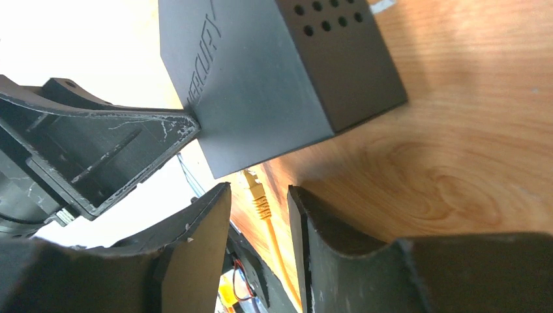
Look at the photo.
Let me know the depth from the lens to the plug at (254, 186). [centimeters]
19.6

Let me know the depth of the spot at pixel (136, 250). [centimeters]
6.1

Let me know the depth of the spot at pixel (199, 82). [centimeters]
14.1

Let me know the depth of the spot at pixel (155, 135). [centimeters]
17.5

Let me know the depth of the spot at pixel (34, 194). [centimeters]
16.6

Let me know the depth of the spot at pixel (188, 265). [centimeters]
7.6

